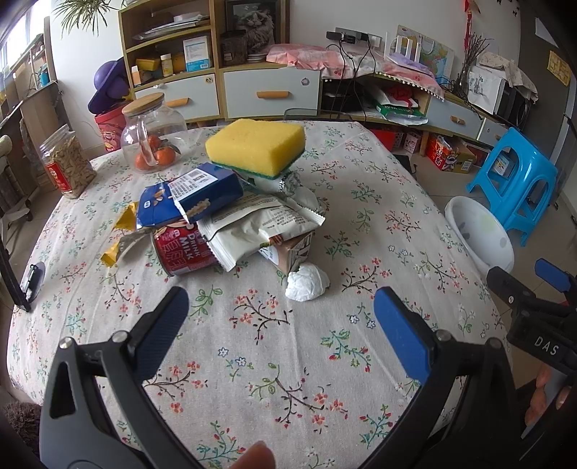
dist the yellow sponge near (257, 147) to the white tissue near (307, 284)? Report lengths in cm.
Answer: 12.7 centimeters
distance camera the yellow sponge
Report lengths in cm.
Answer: 17.6 centimeters
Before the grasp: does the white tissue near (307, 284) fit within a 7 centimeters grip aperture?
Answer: Yes
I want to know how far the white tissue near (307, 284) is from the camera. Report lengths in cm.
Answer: 19.5 centimeters
